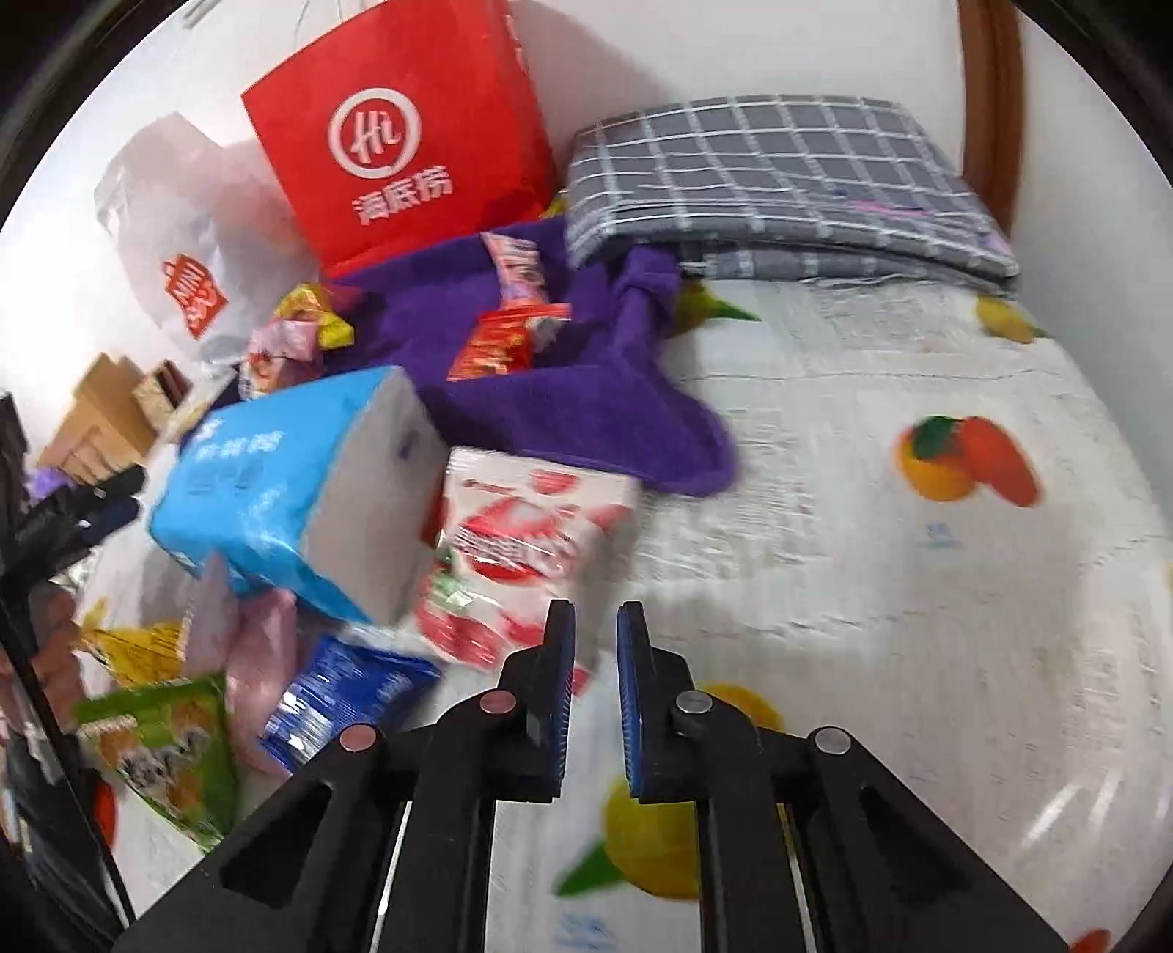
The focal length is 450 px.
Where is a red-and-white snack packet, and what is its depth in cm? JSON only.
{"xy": [527, 527], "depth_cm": 13.7}
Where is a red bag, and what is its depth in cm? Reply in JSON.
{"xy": [401, 133], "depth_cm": 23.8}
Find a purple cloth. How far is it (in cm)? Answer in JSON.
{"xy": [596, 405], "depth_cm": 15.9}
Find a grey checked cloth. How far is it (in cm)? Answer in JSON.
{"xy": [755, 187], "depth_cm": 23.6}
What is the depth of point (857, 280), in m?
0.230
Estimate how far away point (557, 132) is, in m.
0.328
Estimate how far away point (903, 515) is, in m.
0.136
